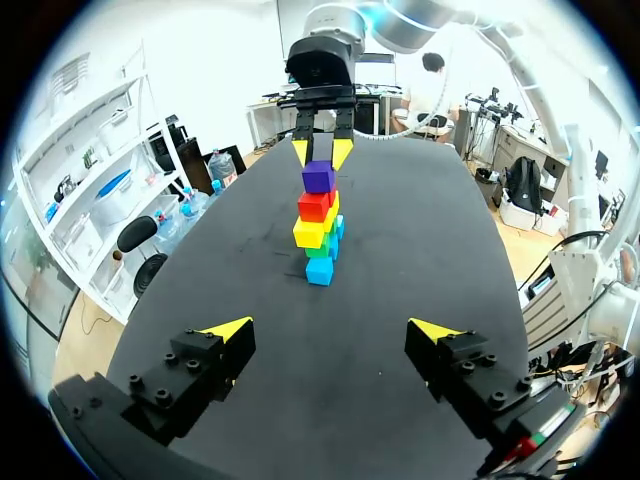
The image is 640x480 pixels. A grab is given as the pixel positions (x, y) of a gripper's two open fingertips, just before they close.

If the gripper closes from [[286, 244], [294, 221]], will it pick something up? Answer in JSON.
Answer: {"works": false, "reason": "finger_hits_object"}

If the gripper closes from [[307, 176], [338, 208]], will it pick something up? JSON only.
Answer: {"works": false, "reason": "blocked"}

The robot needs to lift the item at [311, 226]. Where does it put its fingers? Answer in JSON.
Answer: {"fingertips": [[290, 194], [341, 193]]}

